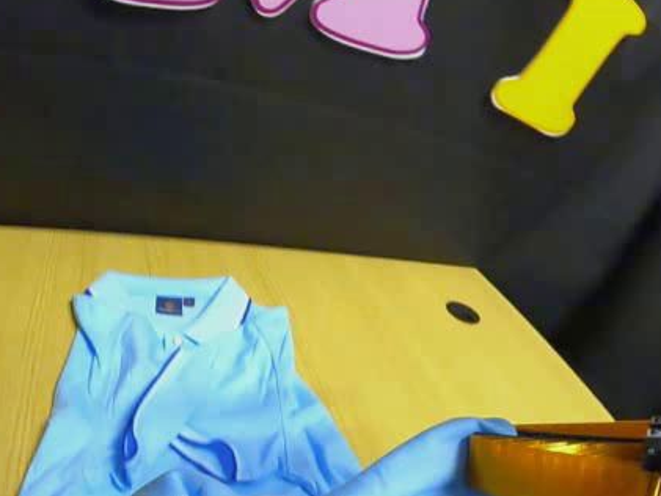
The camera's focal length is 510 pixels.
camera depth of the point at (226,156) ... 53cm
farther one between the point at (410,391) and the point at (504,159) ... The point at (504,159)
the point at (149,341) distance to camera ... 40cm
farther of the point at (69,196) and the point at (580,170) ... The point at (580,170)
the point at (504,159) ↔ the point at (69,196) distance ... 56cm
